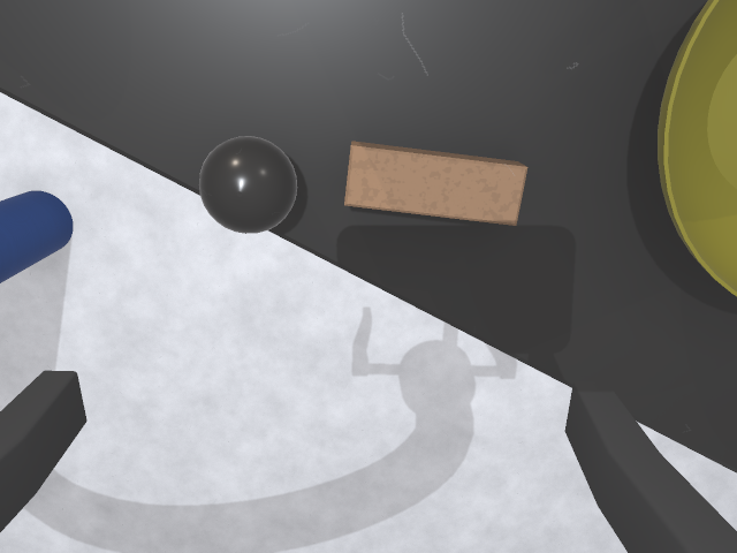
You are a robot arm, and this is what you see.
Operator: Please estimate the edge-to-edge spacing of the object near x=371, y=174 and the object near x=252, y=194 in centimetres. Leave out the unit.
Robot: 1.4
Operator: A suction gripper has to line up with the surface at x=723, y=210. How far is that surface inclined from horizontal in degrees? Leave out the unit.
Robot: 38
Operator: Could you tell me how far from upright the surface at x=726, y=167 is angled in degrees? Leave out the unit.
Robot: 89
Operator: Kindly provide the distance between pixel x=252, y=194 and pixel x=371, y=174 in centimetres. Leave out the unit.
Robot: 3.6
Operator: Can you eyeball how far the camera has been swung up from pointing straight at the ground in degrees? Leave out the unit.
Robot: 18
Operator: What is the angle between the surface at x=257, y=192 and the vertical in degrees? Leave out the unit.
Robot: 70
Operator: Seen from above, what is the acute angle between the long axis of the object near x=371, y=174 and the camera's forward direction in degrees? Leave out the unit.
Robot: 82
